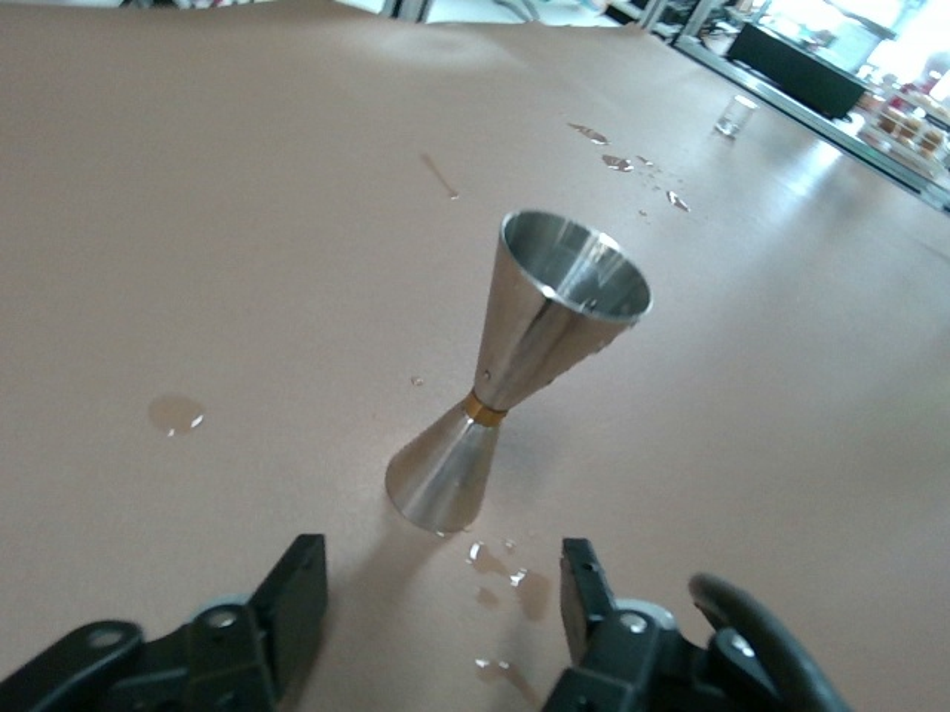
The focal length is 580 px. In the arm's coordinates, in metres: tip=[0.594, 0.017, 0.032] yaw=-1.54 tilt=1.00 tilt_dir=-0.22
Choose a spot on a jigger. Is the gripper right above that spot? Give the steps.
Jigger: at (539, 325)
Where the gripper would land: (404, 638)
Offset right in the image ≈ 0.003 m
Offset up in the image ≈ 0.039 m
Image right, in the arm's axes = (cos(yaw), sin(yaw)) = (cos(-1.54), sin(-1.54)) = (0.031, -1.000)
Image up, in the arm's axes = (-sin(yaw), cos(yaw)) = (1.000, 0.031)
Move = offset right × image right + offset up × image up = 0.003 × (0.031, -1.000) + 0.039 × (1.000, 0.031) = (0.039, -0.002) m
New position = tip + move = (0.594, 0.017) + (0.039, -0.002) = (0.633, 0.015) m
Length of the move = √(0.039² + (-0.002)²) = 0.039 m
Lined up (within 0.02 m)? 0.039 ≥ 0.02, so no
